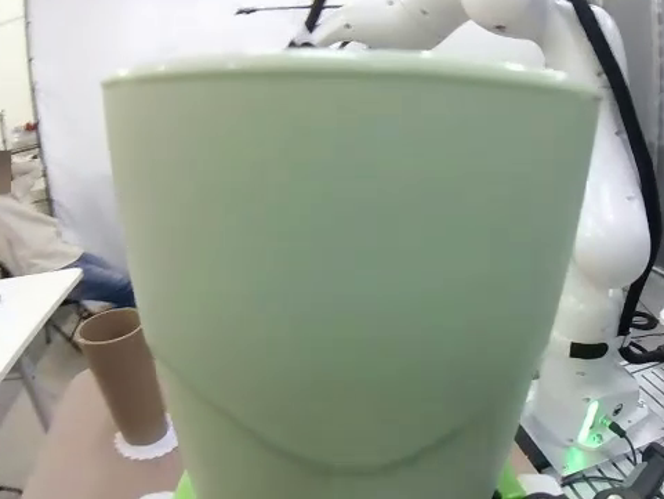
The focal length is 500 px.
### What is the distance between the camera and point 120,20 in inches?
104.6 inches

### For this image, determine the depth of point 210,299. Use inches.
2.6 inches

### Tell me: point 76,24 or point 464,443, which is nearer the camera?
Point 464,443

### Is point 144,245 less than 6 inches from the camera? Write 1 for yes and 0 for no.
1

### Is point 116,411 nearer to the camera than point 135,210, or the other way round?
Point 135,210

